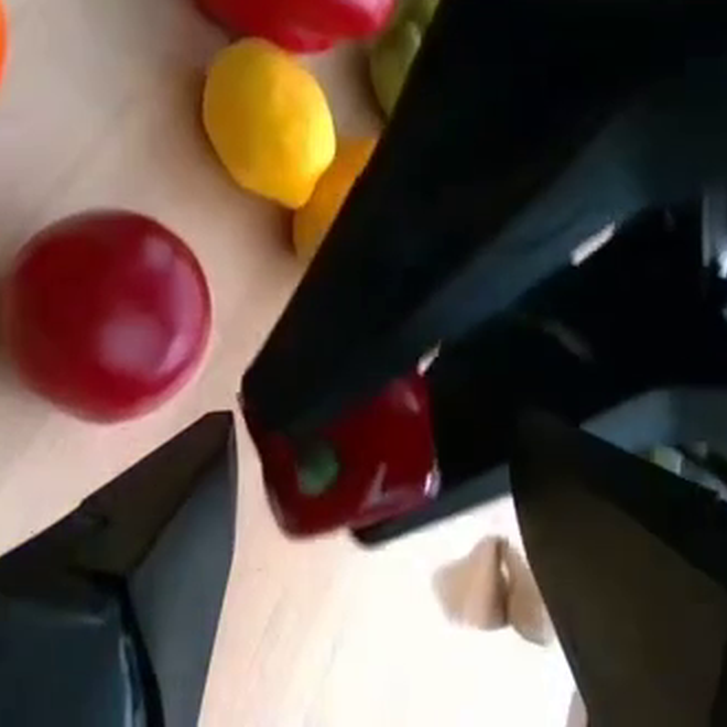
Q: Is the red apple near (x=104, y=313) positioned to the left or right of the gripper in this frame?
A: left
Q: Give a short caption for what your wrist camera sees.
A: Black robot grippers among colourful produce
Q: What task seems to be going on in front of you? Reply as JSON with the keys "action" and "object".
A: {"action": "grasping or handing over", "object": "shiny red item with a green spot"}
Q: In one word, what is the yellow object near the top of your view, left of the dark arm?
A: Lemon
